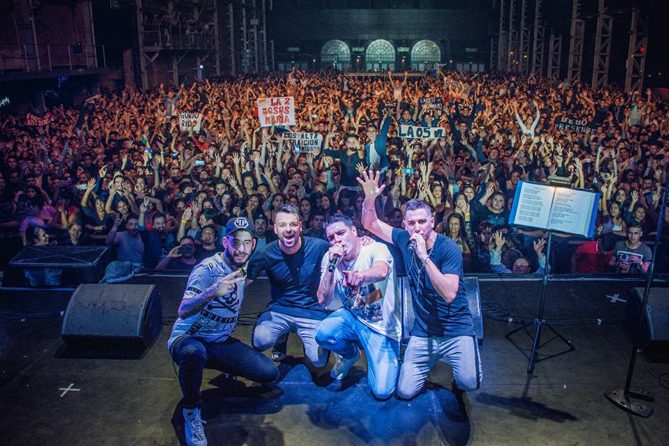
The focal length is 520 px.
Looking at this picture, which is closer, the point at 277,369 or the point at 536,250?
the point at 277,369

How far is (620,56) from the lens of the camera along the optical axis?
27.0 metres

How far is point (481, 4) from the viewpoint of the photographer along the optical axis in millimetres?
47531

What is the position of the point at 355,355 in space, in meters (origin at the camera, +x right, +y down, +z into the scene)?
(0.18, 1.11, 4.39)

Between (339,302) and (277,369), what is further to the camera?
(339,302)

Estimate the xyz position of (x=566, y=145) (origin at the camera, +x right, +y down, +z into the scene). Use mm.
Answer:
(4518, -1510, 10148)

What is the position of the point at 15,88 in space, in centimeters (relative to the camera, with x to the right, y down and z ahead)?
(-1110, -469, 1817)

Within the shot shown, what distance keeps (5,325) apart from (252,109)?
34.7 feet

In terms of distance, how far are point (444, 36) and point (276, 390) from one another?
161 ft

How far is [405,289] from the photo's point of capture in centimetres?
495

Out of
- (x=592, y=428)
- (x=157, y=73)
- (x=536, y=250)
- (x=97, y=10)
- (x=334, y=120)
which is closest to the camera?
(x=592, y=428)

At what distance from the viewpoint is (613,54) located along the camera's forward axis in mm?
27875

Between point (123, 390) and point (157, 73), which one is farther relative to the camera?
point (157, 73)

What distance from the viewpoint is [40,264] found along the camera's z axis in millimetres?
5930

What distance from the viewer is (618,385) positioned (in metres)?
4.30

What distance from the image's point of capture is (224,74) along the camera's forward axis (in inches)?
1391

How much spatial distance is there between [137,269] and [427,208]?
163 inches

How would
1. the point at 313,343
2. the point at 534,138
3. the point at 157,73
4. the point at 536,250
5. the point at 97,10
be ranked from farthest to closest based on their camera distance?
the point at 157,73 → the point at 97,10 → the point at 534,138 → the point at 536,250 → the point at 313,343

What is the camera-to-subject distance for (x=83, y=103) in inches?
688

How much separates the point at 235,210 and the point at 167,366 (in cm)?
246

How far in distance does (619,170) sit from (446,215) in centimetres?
417

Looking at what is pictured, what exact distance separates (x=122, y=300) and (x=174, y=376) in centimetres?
87

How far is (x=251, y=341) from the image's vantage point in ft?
16.4
